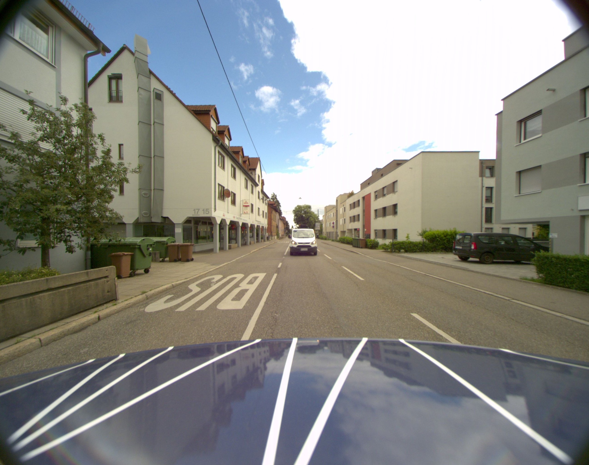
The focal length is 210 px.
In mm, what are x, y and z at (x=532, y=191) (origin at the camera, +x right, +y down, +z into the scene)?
(12347, -2251, 10787)

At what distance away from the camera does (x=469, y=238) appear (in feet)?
35.3

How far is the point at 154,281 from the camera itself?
24.9ft

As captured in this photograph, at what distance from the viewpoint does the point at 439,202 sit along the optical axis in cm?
1976

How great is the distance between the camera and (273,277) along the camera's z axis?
26.9ft

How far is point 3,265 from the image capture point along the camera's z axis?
18.0ft

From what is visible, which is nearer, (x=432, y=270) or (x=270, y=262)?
(x=432, y=270)

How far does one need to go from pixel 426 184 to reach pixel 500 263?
33.8 ft

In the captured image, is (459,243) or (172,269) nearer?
(172,269)

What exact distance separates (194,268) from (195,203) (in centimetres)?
737

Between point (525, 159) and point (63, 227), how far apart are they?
769 inches

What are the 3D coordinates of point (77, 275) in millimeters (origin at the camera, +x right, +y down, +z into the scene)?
(-7712, 1451, 7320)

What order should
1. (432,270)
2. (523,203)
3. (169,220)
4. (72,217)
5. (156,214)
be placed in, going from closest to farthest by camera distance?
(72,217), (432,270), (523,203), (156,214), (169,220)

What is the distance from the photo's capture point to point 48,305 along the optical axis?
3.43 meters

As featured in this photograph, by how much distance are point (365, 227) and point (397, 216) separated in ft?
37.2

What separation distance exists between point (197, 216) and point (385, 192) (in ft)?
78.6

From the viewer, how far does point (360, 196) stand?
127 ft

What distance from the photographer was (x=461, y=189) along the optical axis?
64.5 ft

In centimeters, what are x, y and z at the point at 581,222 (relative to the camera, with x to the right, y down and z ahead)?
(1218, -53, 882)

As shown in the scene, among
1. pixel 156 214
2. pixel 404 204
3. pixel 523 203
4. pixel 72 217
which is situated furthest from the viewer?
pixel 404 204

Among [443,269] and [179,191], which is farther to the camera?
[179,191]

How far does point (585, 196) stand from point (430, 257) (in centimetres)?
685

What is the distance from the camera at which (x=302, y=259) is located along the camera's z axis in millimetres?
13072
